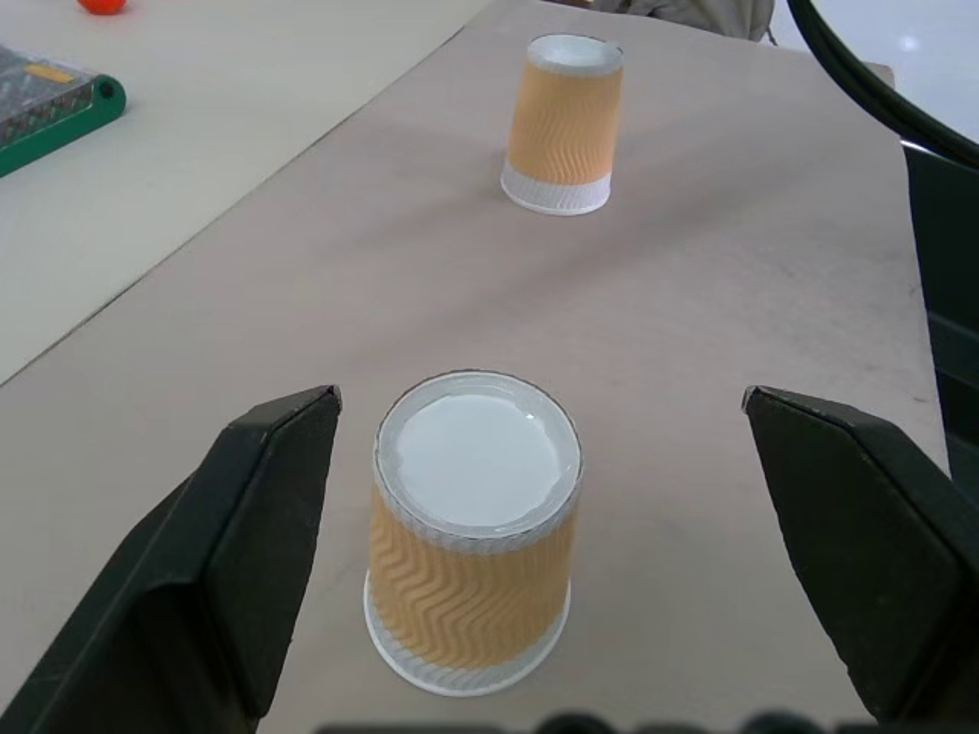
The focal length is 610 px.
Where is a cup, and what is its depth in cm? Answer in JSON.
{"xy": [478, 451], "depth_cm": 14.8}
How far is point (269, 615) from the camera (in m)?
0.07
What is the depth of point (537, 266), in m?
0.34
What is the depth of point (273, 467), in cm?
7.3
